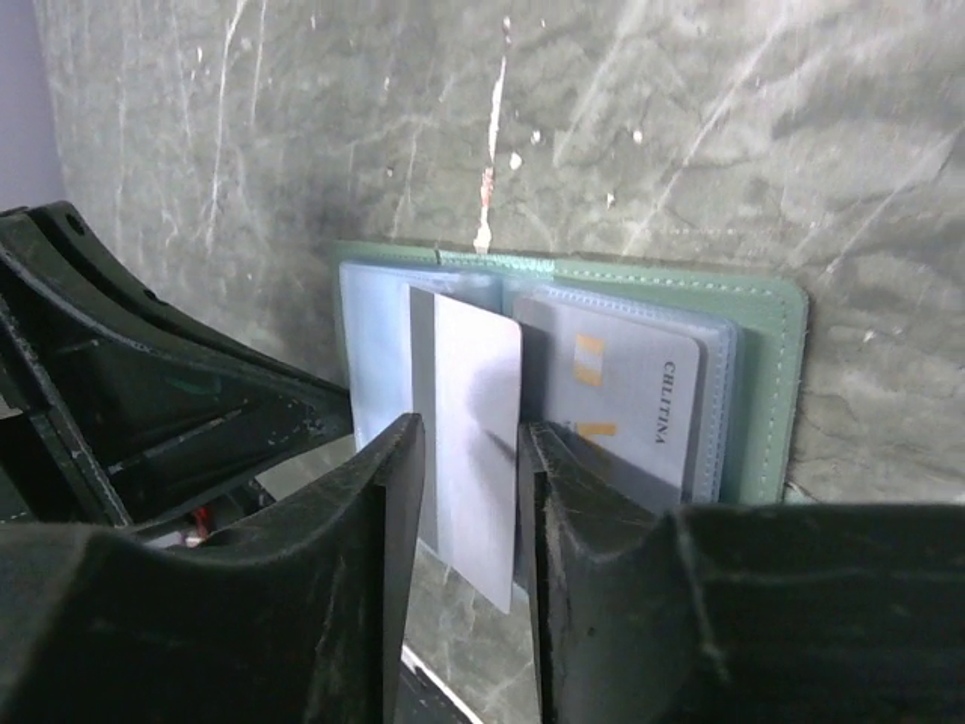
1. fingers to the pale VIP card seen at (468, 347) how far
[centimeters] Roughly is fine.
2
